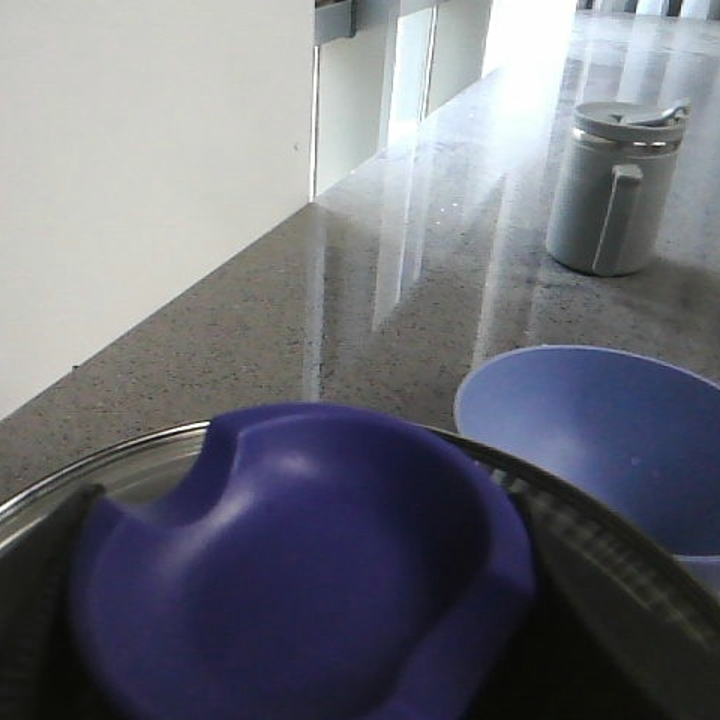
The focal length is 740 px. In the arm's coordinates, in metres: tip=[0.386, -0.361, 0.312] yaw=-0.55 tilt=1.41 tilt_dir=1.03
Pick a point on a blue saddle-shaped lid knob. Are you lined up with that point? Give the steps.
Blue saddle-shaped lid knob: at (333, 569)
Where the gripper would land if it went straight down: (293, 540)
Error right in the image ~ 0.004 m
Error up in the image ~ -0.015 m
Image right, in the arm's axes = (cos(yaw), sin(yaw)) = (cos(-0.55), sin(-0.55)) = (0.853, -0.523)
Image up, in the arm's axes = (-sin(yaw), cos(yaw)) = (0.523, 0.853)
Move = error right * image right + error up * image up = 0.004 * (0.853, -0.523) + (-0.015) * (0.523, 0.853) = (-0.004, -0.015) m
Goal = tip + move = (0.386, -0.361) + (-0.004, -0.015) = (0.382, -0.376) m
Distance to move = sqrt((-0.004)**2 + (-0.015)**2) = 0.016 m
Lined up (within 0.02 m)? 0.016 < 0.02, so yes
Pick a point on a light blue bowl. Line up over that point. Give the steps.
Light blue bowl: at (660, 443)
Where the gripper would land if it went straight down: (293, 540)
Error right in the image ~ 0.192 m
Error up in the image ~ 0.227 m
Image right, in the arm's axes = (cos(yaw), sin(yaw)) = (cos(-0.55), sin(-0.55)) = (0.853, -0.523)
Image up, in the arm's axes = (-sin(yaw), cos(yaw)) = (0.523, 0.853)
Move = error right * image right + error up * image up = 0.192 * (0.853, -0.523) + 0.227 * (0.523, 0.853) = (0.282, 0.093) m
Goal = tip + move = (0.386, -0.361) + (0.282, 0.093) = (0.668, -0.268) m
Distance to move = sqrt(0.282**2 + 0.093**2) = 0.297 m
Lined up before the move (within 0.02 m)? 0.297 >= 0.02, so no
